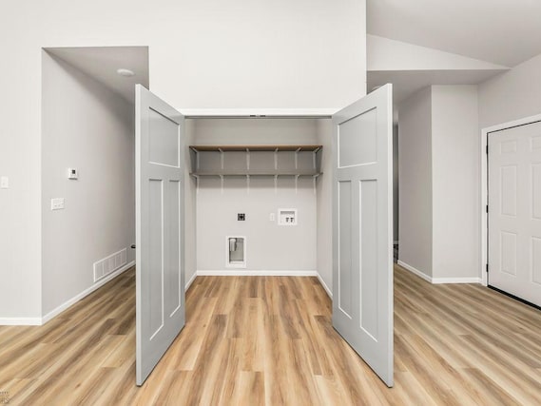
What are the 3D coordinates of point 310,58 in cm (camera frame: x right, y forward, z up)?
(35, 268, 129)

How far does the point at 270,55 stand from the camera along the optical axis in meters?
2.66

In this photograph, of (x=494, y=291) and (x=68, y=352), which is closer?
(x=68, y=352)

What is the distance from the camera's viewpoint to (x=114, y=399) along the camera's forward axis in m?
1.74

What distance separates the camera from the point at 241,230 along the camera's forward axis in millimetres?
4379

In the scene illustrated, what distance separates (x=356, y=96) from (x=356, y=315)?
186 cm

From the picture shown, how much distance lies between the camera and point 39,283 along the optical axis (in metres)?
2.69

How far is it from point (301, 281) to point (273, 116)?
238 cm

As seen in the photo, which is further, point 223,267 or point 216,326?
point 223,267

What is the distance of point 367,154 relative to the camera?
216cm

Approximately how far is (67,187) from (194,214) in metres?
1.62

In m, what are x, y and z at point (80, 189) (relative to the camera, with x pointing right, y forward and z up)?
(-2.19, 3.33, 0.15)

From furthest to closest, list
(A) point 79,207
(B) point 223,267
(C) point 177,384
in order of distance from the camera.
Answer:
(B) point 223,267, (A) point 79,207, (C) point 177,384

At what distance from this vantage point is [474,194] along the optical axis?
4110mm

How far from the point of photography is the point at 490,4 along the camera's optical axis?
2.74 metres

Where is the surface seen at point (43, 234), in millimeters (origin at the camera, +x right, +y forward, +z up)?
(-2133, 2699, -295)

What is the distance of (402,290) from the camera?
381cm

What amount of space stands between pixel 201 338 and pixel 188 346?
14 centimetres

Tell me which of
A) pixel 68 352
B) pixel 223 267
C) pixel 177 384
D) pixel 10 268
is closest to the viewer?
pixel 177 384

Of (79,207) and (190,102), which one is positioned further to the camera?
(79,207)

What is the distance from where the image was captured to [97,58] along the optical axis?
2923 mm

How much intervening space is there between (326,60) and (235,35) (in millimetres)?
845

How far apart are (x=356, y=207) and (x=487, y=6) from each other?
227cm
